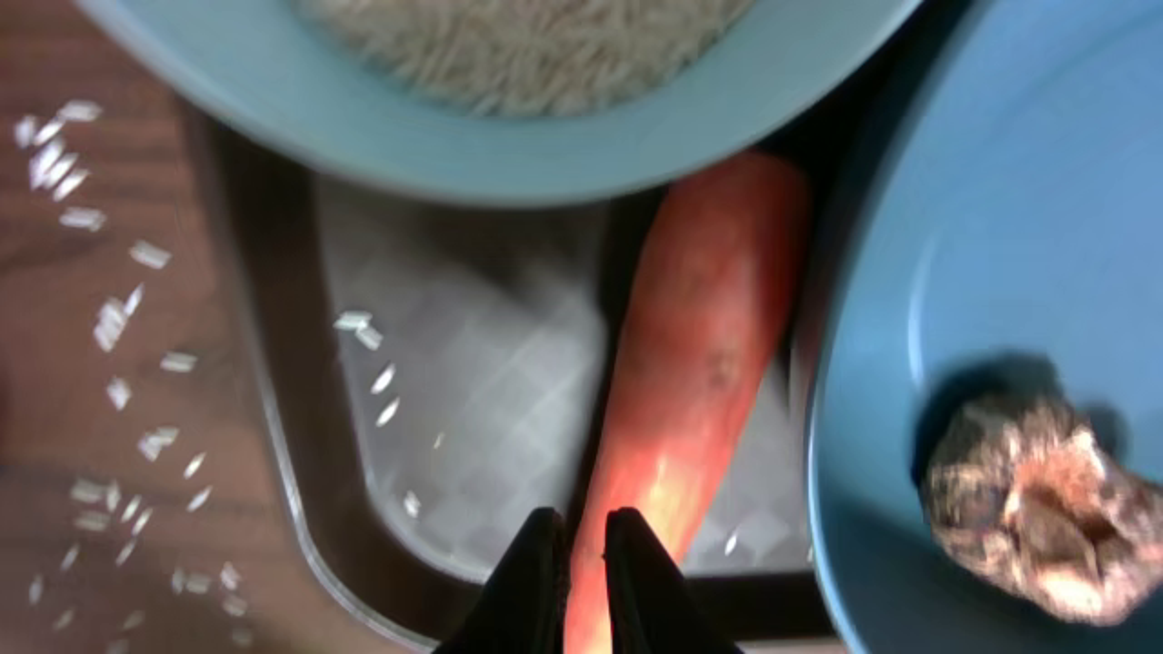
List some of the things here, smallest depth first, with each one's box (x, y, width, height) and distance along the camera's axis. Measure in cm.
blue bowl: [78, 0, 841, 205], 7.9 cm
white rice grain: [298, 0, 456, 116], 10.5 cm
orange carrot: [565, 153, 244, 501], 10.9 cm
white rice grain: [58, 100, 44, 22], 11.3 cm
white rice grain: [13, 114, 25, 35], 11.4 cm
white rice grain: [60, 207, 47, 26], 12.1 cm
white rice grain: [129, 240, 42, 31], 12.3 cm
blue bowl: [809, 0, 354, 654], 12.4 cm
white rice grain: [160, 351, 36, 21], 13.3 cm
white rice grain: [105, 378, 28, 34], 13.5 cm

